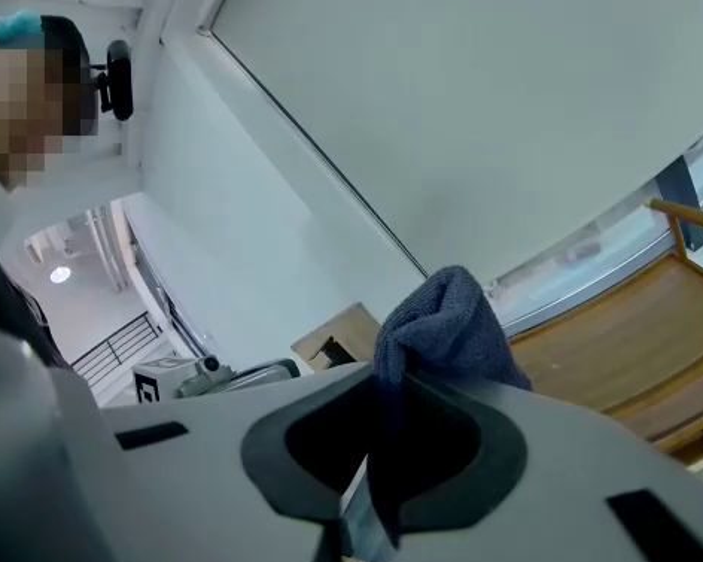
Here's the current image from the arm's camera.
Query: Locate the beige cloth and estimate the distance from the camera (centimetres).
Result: Not in the image.
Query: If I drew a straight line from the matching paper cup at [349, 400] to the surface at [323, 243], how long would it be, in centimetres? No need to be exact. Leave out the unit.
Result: Not found.
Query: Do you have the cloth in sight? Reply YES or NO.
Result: YES.
